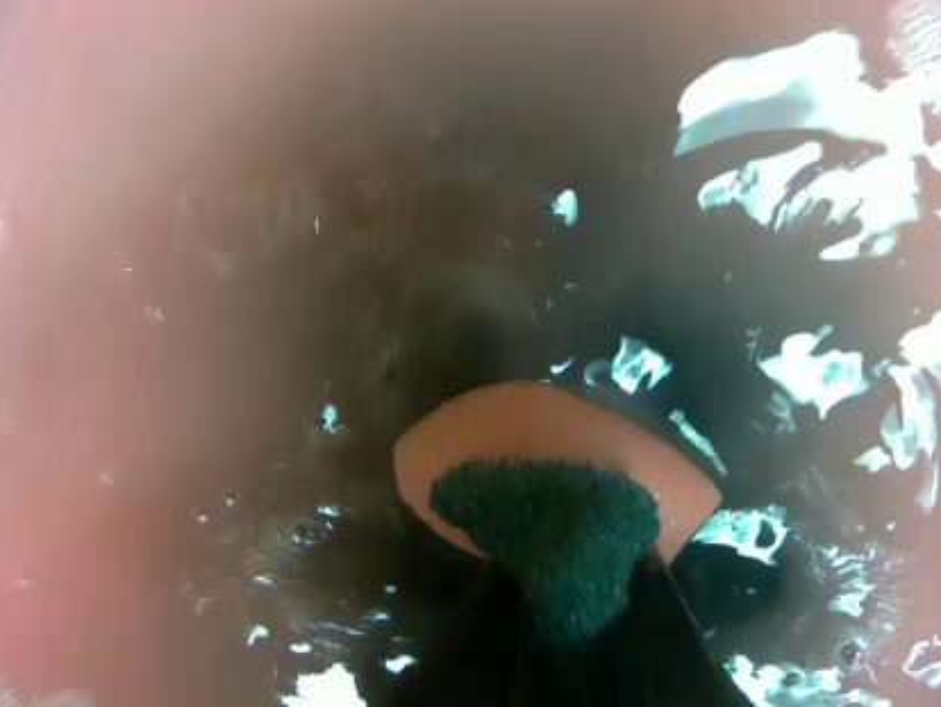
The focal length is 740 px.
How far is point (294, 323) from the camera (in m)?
0.101
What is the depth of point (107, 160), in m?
0.100
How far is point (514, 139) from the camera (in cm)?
9.9
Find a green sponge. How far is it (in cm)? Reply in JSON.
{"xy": [560, 517], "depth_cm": 8.0}
